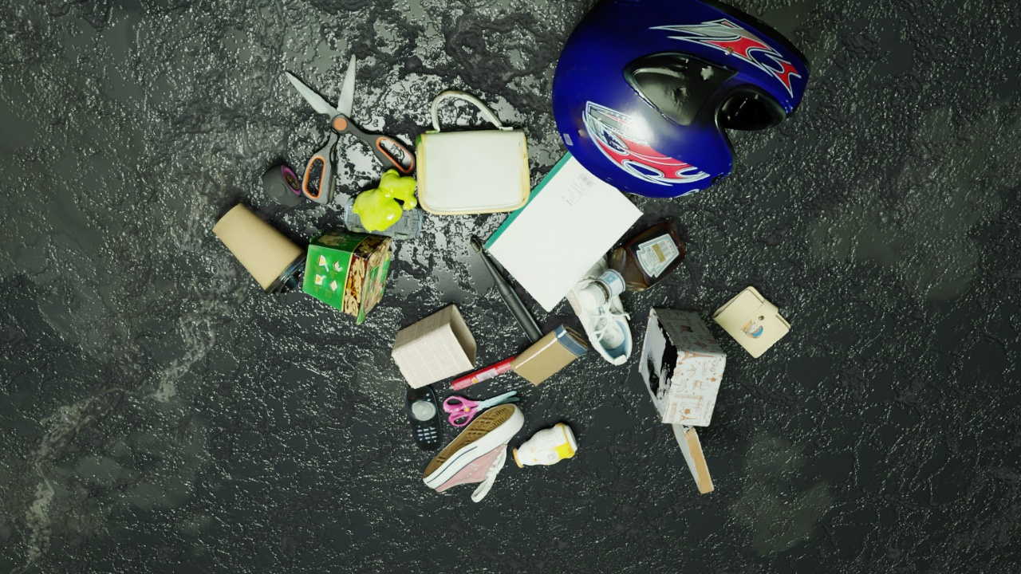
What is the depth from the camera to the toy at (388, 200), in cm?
107.7
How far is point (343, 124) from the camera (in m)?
1.068
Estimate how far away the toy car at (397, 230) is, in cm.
112.0
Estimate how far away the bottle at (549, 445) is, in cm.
129.1
